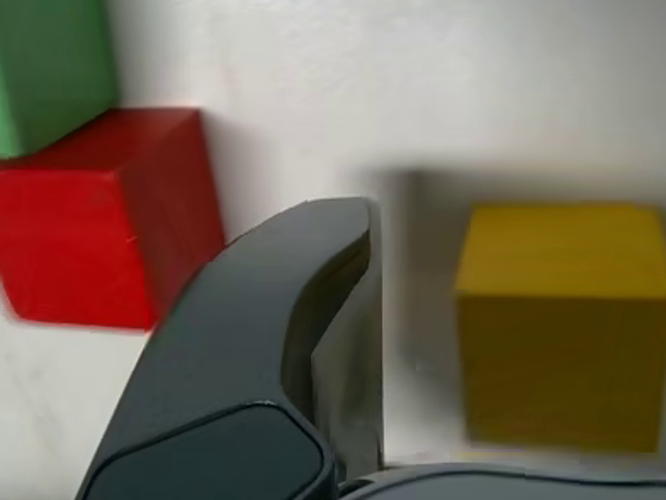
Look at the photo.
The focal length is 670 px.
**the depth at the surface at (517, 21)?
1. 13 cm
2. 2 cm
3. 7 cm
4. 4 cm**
1.

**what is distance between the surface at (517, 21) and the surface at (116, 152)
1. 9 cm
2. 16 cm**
1.

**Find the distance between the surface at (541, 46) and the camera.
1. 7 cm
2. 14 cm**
2.

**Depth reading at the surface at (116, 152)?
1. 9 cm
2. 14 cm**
2.

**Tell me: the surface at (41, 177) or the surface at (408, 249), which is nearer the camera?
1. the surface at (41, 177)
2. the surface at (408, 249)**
1.

